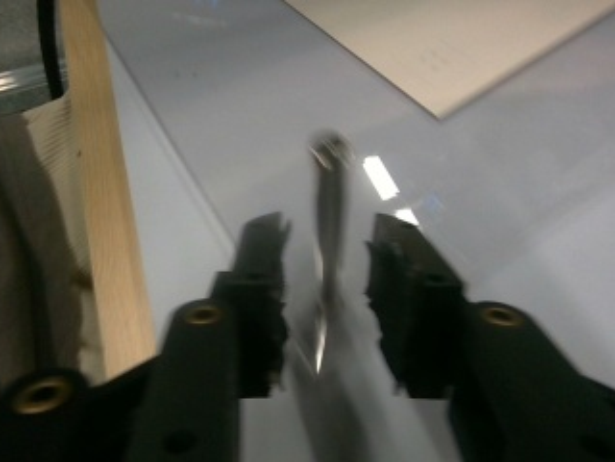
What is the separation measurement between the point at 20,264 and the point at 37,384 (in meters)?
0.210

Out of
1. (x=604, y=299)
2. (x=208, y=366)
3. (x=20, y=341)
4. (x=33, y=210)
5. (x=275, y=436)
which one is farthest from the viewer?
(x=33, y=210)

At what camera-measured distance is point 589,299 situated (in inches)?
5.95

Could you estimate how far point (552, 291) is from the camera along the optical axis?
0.153 meters

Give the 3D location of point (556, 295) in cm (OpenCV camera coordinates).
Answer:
(8.8, 2.3, 15.2)

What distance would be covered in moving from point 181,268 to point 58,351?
0.396 ft

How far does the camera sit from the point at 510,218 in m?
0.167

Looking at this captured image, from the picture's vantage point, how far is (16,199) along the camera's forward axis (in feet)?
0.818

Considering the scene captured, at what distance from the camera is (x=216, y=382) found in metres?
0.059

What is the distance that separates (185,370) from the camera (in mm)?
61

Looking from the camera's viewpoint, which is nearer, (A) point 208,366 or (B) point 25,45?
(A) point 208,366

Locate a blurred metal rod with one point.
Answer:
(327, 206)

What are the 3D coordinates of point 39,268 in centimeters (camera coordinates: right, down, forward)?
(-15.8, 2.2, 23.6)

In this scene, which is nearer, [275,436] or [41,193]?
[275,436]

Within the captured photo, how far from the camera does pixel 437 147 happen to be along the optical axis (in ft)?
0.602

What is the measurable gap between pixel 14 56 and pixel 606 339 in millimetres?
1356

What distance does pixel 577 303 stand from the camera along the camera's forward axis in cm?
15.1
